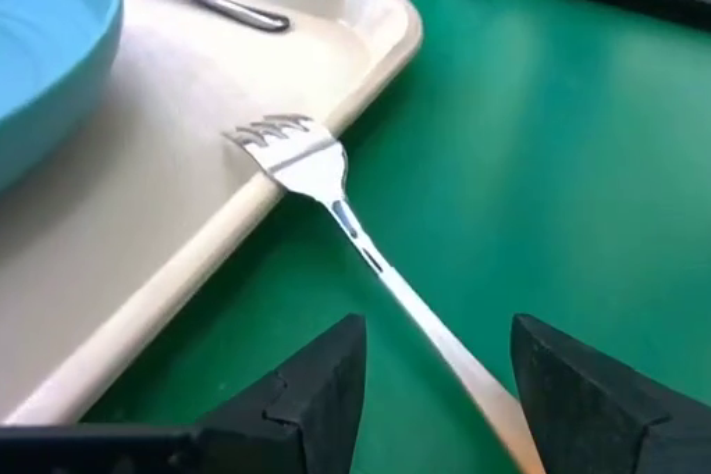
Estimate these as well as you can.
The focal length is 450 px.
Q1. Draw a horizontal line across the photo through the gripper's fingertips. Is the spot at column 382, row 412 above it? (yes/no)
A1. No.

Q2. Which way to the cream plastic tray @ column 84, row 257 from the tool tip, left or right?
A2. From what I can see, left.

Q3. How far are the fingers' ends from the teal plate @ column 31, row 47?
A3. My estimate: 21.8 centimeters.

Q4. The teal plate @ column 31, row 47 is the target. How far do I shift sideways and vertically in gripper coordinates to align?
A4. Move 17.0 centimeters to the left and 7.4 centimeters up.

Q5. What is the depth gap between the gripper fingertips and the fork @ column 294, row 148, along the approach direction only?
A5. I'd say 6.4 centimeters.

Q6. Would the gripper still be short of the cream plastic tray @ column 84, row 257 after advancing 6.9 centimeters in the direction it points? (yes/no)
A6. no

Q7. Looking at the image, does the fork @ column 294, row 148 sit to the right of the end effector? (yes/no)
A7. no

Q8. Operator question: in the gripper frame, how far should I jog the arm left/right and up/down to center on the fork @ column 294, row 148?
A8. To line the gripper up with the fork @ column 294, row 148 in its own frame, it should move 4.7 centimeters to the left and 3.7 centimeters up.

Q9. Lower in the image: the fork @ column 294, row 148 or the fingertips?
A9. The fingertips are lower in the image.

